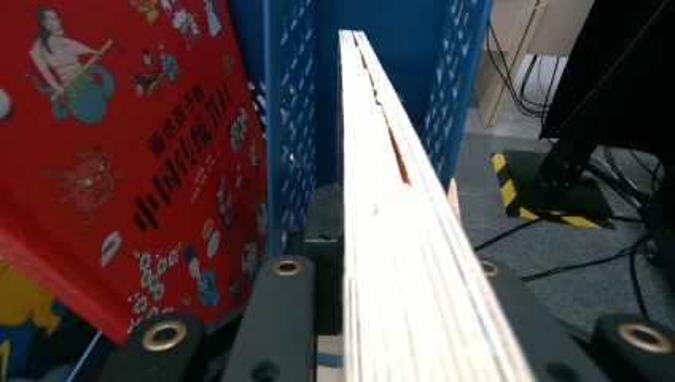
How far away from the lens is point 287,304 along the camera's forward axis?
66 mm

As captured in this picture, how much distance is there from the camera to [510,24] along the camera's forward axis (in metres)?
1.217

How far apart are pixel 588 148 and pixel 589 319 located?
52.5 centimetres

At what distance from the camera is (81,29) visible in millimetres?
109

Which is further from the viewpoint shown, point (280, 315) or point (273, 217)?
point (273, 217)

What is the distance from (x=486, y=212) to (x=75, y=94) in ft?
3.991

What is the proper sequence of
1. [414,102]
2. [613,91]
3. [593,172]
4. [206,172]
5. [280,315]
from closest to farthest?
1. [280,315]
2. [206,172]
3. [414,102]
4. [613,91]
5. [593,172]

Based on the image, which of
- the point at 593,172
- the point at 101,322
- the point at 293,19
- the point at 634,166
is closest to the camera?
the point at 101,322

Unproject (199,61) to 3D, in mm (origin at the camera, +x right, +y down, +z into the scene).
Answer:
(-72, -68, 180)

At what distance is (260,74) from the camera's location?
10.24 inches

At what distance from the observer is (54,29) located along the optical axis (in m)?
0.100

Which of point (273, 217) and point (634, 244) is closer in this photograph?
point (273, 217)

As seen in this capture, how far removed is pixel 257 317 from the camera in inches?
2.45

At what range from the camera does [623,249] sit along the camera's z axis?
1062 millimetres

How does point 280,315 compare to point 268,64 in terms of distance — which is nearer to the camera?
point 280,315

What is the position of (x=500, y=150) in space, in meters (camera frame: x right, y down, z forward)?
(0.664, -0.164, 1.394)

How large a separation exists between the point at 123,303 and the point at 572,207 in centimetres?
133.8

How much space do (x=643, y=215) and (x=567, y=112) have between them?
38.4 cm

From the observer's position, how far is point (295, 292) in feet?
0.228

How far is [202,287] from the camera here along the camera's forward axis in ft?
0.616

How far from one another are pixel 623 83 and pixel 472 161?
1.701 ft

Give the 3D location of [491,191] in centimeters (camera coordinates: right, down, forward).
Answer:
(55.3, 0.3, 123.4)

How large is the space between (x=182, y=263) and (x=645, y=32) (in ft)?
3.753
